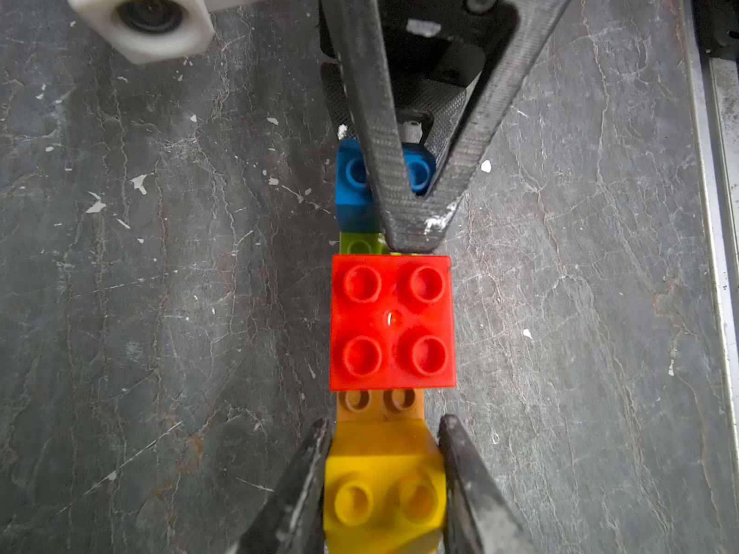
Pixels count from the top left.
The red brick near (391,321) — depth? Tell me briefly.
Roughly 8.5 centimeters from the viewpoint.
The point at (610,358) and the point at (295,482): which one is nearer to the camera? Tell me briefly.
The point at (295,482) is nearer the lens.
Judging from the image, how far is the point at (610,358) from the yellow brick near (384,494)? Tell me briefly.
Around 16.0 centimeters, point to point.
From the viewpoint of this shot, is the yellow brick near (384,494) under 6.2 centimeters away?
Nope
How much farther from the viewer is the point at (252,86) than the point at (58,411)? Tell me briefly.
I'd say 2.6 centimeters.
